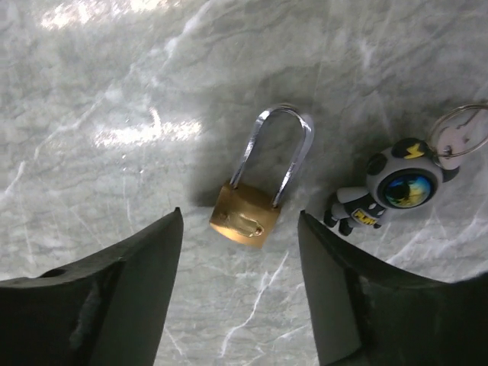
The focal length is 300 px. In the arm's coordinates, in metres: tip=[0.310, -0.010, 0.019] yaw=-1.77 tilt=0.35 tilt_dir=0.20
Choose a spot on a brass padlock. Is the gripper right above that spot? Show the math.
Brass padlock: pixel (246, 213)
Going straight down, the gripper lands at: (238, 218)
Error right in the picture ~ 0.005 m
Error up in the picture ~ 0.007 m
Picture right, in the arm's axes = (cos(yaw), sin(yaw)) = (cos(-1.77), sin(-1.77)) = (-0.198, -0.980)
Picture up, in the arm's axes = (-sin(yaw), cos(yaw)) = (0.980, -0.198)
Move = error right * picture right + error up * picture up = 0.005 * (-0.198, -0.980) + 0.007 * (0.980, -0.198) = (0.006, -0.006) m
New position = tip + move = (0.310, -0.010) + (0.006, -0.006) = (0.316, -0.016) m
Distance to move = sqrt(0.006**2 + (-0.006)**2) = 0.008 m
Lined up (within 0.02 m)? 0.008 < 0.02, so yes
